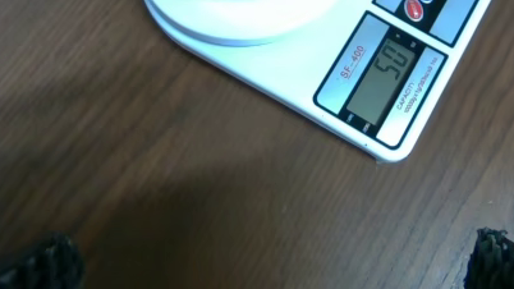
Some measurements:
the display longest visible dimension (mm):
49
distance from the scale at (x=347, y=44) to the display at (x=393, y=62) (mm):
29
width of the display (mm):
20
